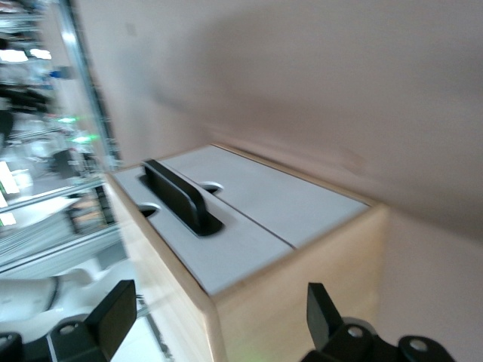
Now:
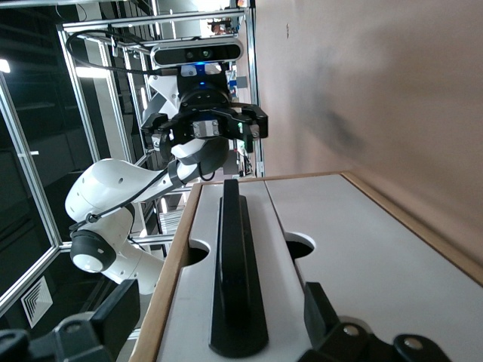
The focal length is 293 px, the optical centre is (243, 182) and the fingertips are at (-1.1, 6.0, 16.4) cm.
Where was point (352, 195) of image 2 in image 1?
[227, 155]
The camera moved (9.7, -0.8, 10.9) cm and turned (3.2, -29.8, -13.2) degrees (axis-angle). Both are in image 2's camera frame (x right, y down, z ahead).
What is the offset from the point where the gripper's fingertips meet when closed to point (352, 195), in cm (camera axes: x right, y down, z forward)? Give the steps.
In image 1: (227, 155)
Lens distortion: small
Corrected for the turn = (227, 155) rotated by (-3.2, 29.8, 13.2) degrees = (394, 185)
Shift in x = 394 − 352 = 42 px
Pixels from centre = 394 − 243 = 151 px
Depth = (focal length × move right − pixels from centre × move ahead) ÷ shift = (293 × 9.7 − 151 × 10.9) ÷ 42 = (2842.1 − 1645.9) ÷ 42 = 1196.2 ÷ 42 = 28.5 cm
Right of the camera = (x − centre x) × depth ÷ focal length = (352 − 243) × 28.5 ÷ 293 = 10.6 cm
Down from the camera = (y − centre y) × depth ÷ focal length = (195 − 182) × 28.5 ÷ 293 = 1.3 cm
Offset = (right, down, depth) − fingertips = (10.6, 1.3, 28.5) − (-1.1, 6.0, 16.4) = (11.7, -4.7, 12.1) cm
Between the fingers? no
